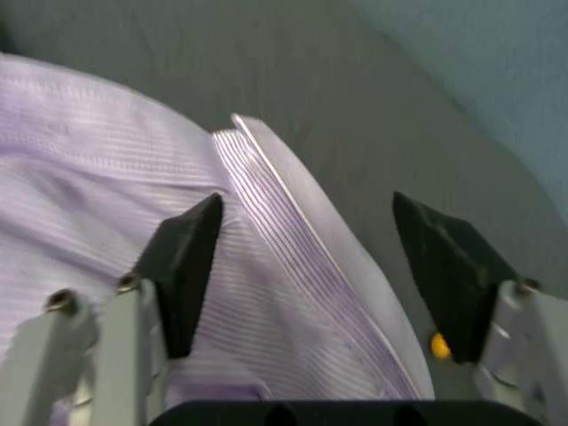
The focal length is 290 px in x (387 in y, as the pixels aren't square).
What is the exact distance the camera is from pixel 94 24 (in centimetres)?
21.6

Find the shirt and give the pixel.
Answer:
[294, 267]

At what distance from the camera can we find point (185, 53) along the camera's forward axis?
0.227 meters

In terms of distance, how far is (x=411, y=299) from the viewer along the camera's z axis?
21.6 centimetres

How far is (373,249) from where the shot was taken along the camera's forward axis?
21.9cm

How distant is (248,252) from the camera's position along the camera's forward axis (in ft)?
0.619

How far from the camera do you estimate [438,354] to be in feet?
0.661

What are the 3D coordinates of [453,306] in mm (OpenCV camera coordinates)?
(59, 24, 98)

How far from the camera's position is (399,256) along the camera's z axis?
22.2cm

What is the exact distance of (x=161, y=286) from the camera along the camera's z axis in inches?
3.45
